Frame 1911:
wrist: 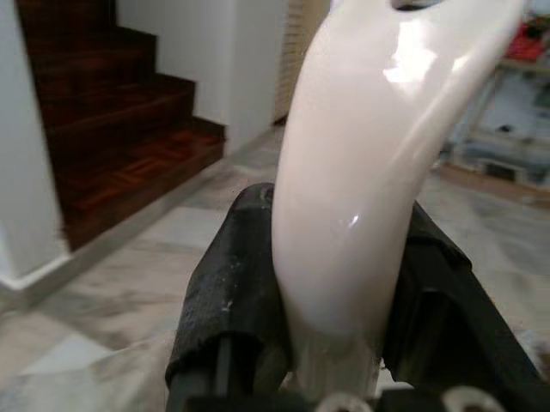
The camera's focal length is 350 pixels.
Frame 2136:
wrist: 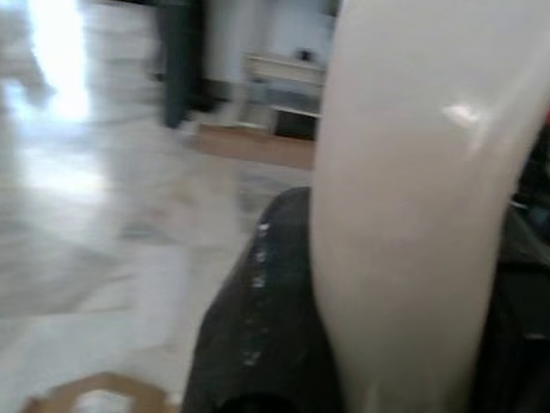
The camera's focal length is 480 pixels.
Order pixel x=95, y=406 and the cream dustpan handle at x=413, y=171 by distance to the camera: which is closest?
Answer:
The cream dustpan handle at x=413, y=171 is closer.
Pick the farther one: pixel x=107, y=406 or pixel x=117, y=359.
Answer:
That's pixel x=117, y=359.
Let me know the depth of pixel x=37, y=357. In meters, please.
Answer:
About 0.982 m.
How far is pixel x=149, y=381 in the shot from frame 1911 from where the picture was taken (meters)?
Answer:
It's roughly 0.826 m from the lens.
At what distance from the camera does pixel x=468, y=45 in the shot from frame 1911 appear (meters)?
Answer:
Estimated at 0.074 m.
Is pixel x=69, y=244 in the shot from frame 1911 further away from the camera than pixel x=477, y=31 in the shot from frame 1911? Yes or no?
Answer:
yes
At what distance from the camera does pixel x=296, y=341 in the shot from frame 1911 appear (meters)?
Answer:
Around 0.070 m.
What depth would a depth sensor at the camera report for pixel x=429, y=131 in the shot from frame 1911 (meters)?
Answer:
Its depth is about 0.083 m.
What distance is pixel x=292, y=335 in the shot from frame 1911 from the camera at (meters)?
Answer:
0.070 m or so.
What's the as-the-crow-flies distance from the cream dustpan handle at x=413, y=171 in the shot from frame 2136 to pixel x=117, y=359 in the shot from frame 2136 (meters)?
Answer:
It's about 1.020 m.
